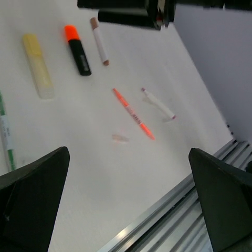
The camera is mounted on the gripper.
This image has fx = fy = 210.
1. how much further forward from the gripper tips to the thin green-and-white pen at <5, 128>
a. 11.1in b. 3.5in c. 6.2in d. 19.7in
b. 3.5in
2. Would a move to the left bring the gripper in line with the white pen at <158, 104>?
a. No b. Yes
a. No
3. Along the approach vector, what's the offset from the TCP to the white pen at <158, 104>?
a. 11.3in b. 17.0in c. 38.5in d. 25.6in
a. 11.3in
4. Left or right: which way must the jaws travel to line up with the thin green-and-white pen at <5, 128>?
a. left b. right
a. left
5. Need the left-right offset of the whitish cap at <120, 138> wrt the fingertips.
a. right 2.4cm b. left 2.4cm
b. left 2.4cm
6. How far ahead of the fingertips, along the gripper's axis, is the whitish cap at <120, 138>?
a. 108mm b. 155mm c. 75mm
b. 155mm
